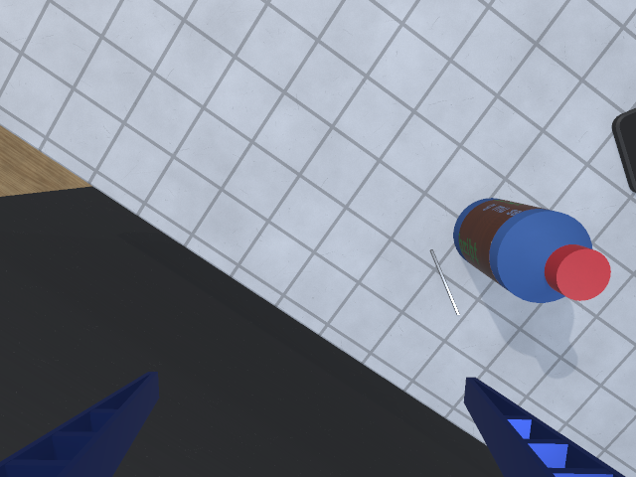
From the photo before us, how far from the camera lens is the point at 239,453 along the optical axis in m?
0.45

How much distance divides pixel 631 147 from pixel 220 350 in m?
0.53

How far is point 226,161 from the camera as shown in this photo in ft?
1.17

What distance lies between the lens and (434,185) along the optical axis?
0.36 metres

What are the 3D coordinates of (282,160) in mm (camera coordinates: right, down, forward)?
(-30, -67, 356)

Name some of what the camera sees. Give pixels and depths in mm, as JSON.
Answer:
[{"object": "bottle", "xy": [531, 250], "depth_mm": 255}]

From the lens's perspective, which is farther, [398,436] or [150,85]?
[398,436]

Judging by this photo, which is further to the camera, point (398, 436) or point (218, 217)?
point (398, 436)

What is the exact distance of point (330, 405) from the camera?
0.65 metres

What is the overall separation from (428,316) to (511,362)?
0.297ft

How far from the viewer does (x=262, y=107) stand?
13.72 inches

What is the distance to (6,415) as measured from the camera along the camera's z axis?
1.072 feet

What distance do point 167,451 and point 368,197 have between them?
0.30 m

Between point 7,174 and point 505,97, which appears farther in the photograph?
point 7,174

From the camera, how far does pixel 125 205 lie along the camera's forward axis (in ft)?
1.20

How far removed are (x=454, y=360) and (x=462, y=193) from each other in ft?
0.51

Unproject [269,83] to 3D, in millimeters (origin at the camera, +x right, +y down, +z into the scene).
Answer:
(-40, -128, 345)

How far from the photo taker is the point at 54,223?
61.8 cm
